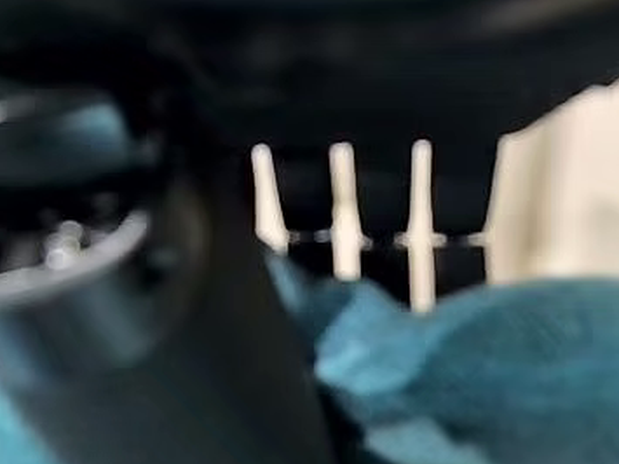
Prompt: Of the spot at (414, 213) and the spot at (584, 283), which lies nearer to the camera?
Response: Going with the spot at (584, 283).

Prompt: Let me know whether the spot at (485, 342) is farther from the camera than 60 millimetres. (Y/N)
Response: Y

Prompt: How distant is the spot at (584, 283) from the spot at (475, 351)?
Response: Looks like 24 millimetres.

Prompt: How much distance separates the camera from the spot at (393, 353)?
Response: That's 99 millimetres.

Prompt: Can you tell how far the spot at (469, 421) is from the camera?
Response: 93 millimetres from the camera.

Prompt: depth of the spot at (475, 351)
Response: Looks like 93 millimetres.

